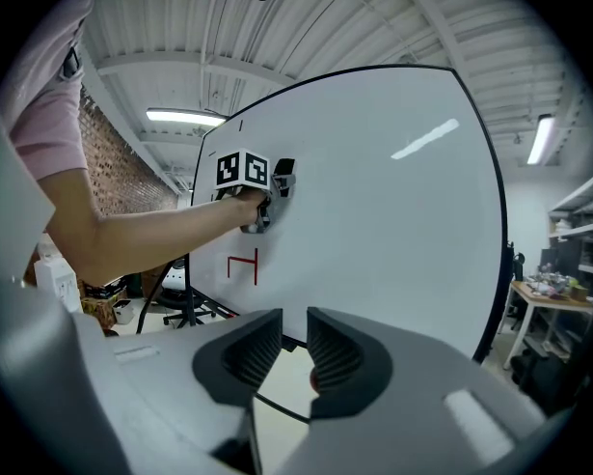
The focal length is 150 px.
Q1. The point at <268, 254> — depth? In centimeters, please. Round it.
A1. 44 centimeters.

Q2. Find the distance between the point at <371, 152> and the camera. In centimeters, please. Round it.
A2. 31 centimeters.

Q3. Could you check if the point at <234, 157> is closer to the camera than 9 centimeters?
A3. Nope.

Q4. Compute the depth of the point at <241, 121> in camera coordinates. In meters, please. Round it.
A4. 0.53 meters.

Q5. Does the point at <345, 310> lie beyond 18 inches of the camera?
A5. Nope.

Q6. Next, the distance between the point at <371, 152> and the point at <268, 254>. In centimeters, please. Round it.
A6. 40 centimeters.

